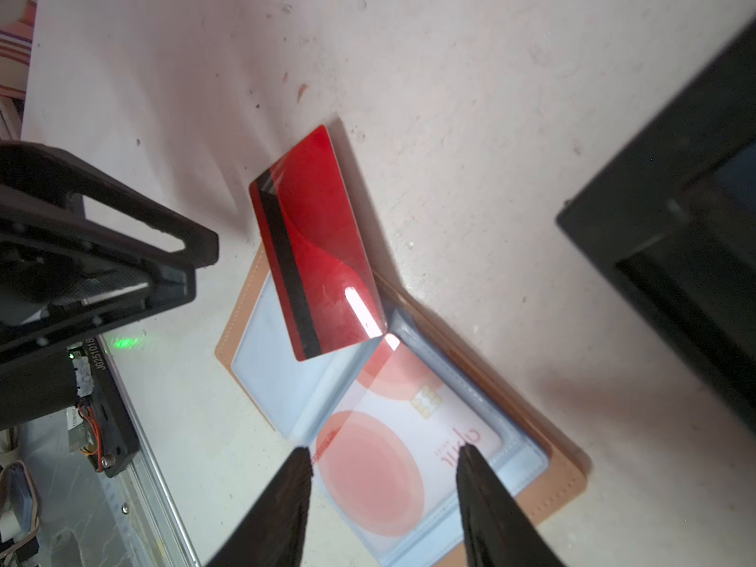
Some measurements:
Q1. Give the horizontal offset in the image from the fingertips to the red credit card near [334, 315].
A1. left by 0.020 m

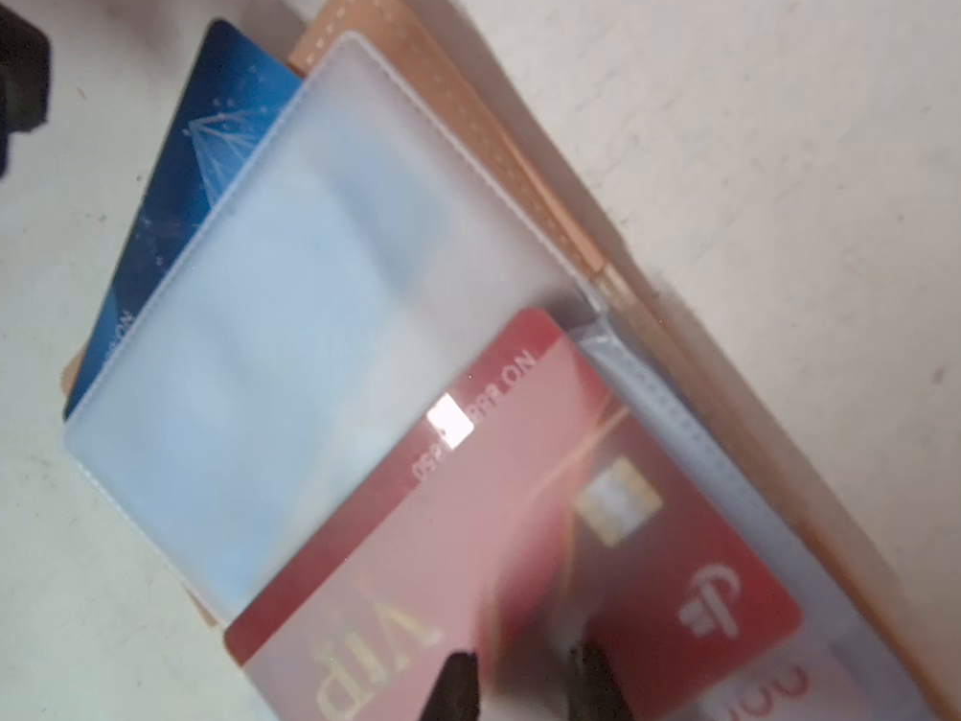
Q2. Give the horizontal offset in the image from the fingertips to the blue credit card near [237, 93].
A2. left by 0.045 m

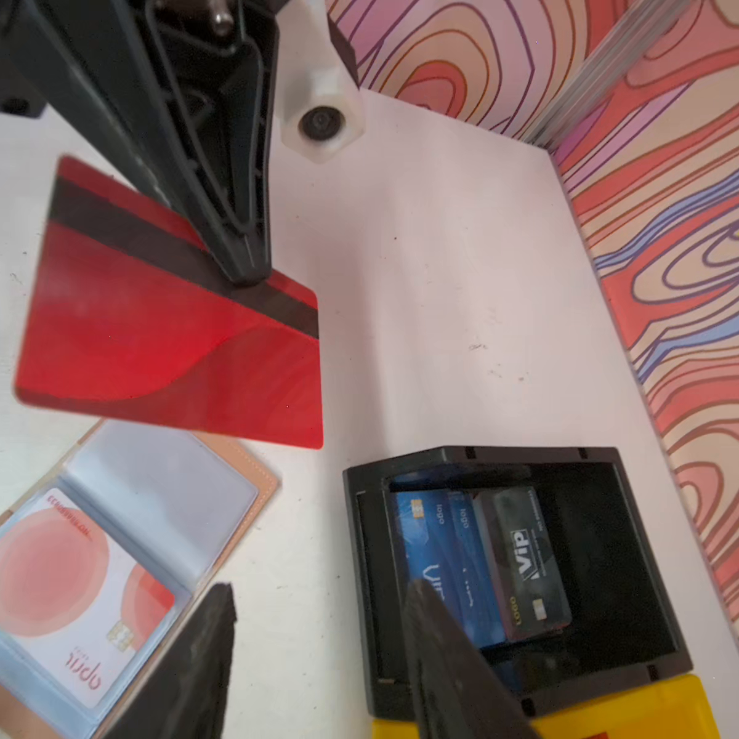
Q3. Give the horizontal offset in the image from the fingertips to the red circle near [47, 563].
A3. left by 0.134 m

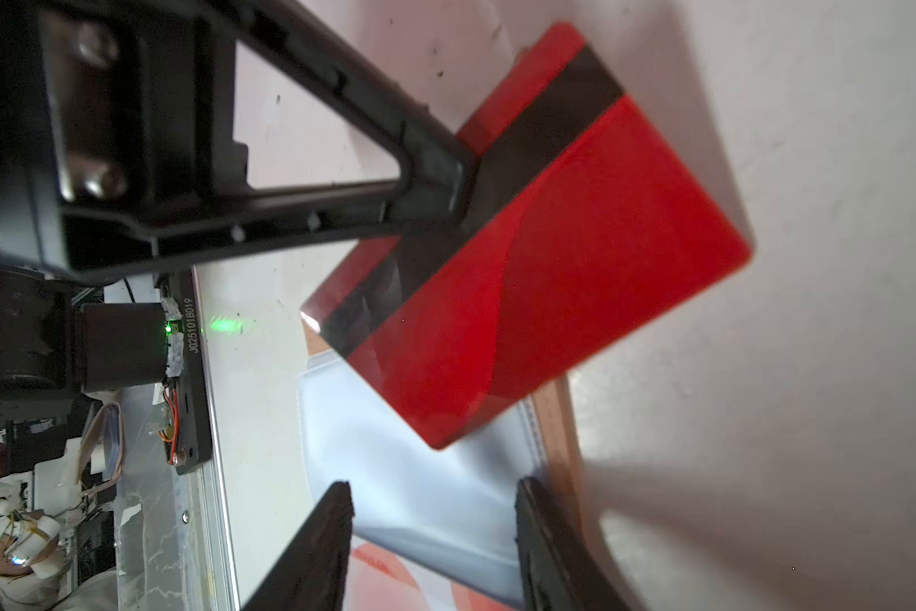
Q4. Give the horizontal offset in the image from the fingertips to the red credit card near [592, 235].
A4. right by 0.032 m

